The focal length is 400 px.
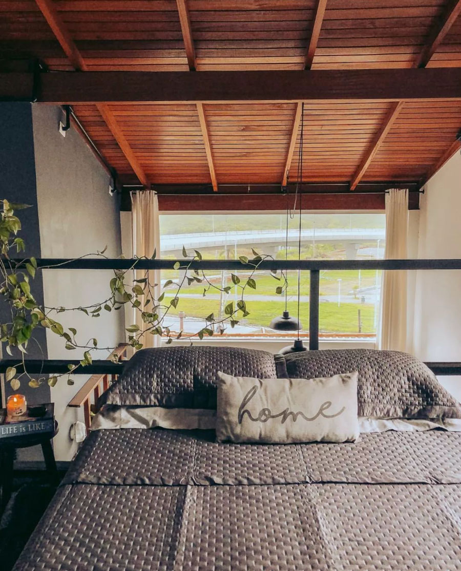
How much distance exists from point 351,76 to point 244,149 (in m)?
1.57

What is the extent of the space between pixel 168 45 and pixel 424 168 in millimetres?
3332

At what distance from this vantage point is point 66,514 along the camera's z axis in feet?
3.06

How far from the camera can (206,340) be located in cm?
521

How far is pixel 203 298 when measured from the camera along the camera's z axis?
5508 mm

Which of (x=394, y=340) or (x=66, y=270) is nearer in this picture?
(x=66, y=270)

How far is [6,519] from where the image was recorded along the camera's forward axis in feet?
4.76

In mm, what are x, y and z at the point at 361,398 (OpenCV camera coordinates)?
(449, 385, 1361)

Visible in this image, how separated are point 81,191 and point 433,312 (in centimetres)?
410

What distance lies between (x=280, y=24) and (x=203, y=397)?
257 centimetres

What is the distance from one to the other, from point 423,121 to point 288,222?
6.60 ft

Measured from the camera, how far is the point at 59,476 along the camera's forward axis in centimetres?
167

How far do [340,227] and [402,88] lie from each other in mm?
2577

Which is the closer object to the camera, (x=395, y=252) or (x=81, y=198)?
(x=81, y=198)

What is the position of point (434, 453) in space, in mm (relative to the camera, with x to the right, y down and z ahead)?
(605, 501, 1184)

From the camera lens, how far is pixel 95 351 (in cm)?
413

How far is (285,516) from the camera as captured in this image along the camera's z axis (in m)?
0.92

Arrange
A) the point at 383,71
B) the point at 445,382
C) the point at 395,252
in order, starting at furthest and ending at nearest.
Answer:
1. the point at 395,252
2. the point at 445,382
3. the point at 383,71

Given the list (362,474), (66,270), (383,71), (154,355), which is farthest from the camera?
(66,270)

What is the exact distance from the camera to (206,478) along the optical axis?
3.53ft

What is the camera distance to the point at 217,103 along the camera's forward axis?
139 inches

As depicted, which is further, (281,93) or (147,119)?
(147,119)

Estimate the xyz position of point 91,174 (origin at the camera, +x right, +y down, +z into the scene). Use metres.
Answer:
(-1.46, -1.17, 4.20)
